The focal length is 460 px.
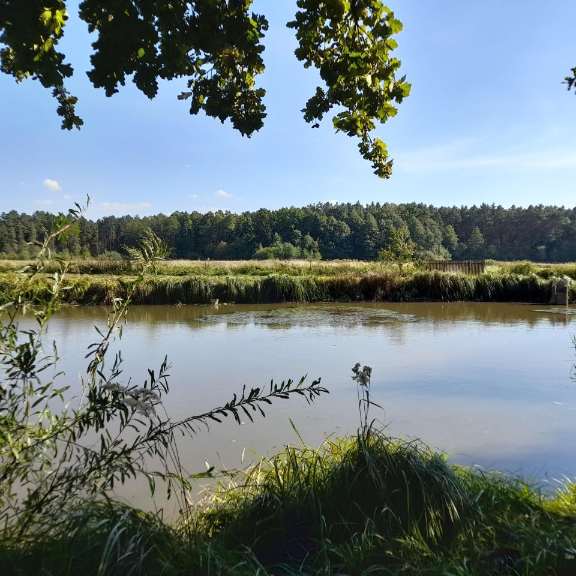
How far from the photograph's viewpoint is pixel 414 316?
992cm

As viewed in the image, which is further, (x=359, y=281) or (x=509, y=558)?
(x=359, y=281)

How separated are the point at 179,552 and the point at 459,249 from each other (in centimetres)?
7072

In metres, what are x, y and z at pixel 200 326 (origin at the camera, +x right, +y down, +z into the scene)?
(-1.59, 0.70, 8.23)

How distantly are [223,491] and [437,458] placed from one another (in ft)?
3.30

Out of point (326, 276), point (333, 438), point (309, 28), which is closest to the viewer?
point (309, 28)

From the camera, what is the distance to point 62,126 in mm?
2066

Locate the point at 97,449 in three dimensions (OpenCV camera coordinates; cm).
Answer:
(-117, 99, 280)

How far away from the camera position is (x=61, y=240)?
1.71 metres

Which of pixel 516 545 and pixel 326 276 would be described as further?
pixel 326 276

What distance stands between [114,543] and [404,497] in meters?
1.07

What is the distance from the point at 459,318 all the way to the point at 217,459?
26.5 feet

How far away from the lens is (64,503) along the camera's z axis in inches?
60.4

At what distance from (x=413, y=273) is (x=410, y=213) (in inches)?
2419

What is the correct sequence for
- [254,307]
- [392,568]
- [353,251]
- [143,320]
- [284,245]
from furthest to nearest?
[353,251]
[284,245]
[254,307]
[143,320]
[392,568]

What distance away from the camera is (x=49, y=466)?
163 centimetres

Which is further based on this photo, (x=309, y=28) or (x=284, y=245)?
(x=284, y=245)

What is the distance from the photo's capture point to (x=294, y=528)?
5.65 feet

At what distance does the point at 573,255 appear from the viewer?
174 ft

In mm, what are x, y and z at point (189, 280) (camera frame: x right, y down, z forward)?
(-2688, -204, 12406)

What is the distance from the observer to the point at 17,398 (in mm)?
1589

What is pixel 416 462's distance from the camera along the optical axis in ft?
6.22

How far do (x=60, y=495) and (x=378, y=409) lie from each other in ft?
8.13
